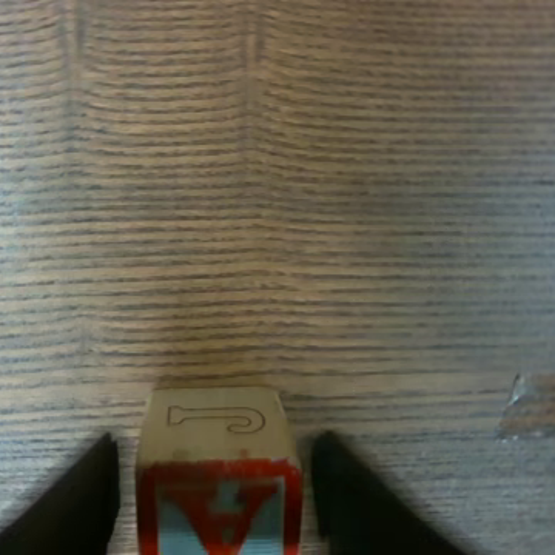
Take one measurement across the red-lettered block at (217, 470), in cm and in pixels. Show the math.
Physical span ≈ 2.8 cm
Edge pixels: (137, 470), (299, 470)
Apparent span = 299 − 137 = 162 px
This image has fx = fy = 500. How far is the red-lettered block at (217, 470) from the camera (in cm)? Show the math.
Distance = focal length × physical span / apparent span = 500 × 2.8 / 162 = 8.6 cm
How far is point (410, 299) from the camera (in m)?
0.12
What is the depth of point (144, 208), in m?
0.11
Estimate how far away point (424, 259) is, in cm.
11.4
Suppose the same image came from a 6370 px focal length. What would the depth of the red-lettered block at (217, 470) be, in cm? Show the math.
Distance = focal length × physical span / apparent span = 6370 × 2.8 / 162 = 110.1 cm
